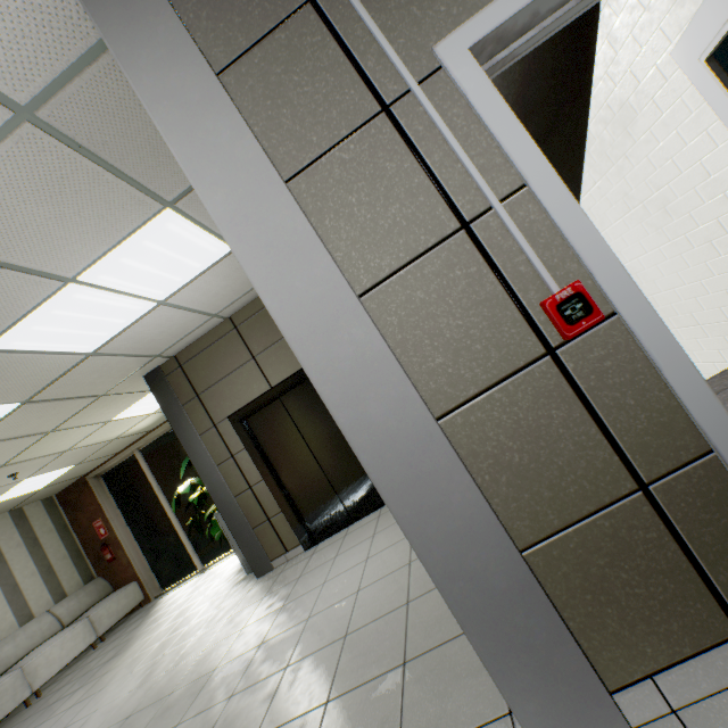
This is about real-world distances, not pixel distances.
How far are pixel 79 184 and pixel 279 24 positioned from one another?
1.65 meters

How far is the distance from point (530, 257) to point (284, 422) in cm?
441

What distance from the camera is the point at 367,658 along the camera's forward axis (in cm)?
215

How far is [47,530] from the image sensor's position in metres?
8.12

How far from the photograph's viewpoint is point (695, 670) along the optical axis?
1095 millimetres

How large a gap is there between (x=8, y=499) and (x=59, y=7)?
28.9 feet

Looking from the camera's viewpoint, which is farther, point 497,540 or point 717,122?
point 717,122

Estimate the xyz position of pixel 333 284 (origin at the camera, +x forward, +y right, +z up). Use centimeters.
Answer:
(126, -10, 27)

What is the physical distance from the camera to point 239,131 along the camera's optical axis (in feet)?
4.31

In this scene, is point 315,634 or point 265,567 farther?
point 265,567

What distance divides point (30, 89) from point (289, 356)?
11.6 feet

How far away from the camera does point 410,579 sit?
2688 millimetres

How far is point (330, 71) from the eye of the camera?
1.29 metres

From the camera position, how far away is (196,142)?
134 cm

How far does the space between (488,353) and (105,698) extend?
19.1 ft

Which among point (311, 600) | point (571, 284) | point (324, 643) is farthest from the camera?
point (311, 600)

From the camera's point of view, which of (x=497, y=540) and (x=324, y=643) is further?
(x=324, y=643)

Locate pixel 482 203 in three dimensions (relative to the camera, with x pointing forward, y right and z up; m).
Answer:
(1.21, 0.40, 0.54)

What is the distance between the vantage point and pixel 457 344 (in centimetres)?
122

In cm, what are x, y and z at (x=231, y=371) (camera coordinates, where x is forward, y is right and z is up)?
(510, -186, -10)

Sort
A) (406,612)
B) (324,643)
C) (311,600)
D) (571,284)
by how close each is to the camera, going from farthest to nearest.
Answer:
1. (311,600)
2. (324,643)
3. (406,612)
4. (571,284)

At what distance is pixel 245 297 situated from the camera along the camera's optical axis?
484cm

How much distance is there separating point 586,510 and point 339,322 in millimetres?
1004
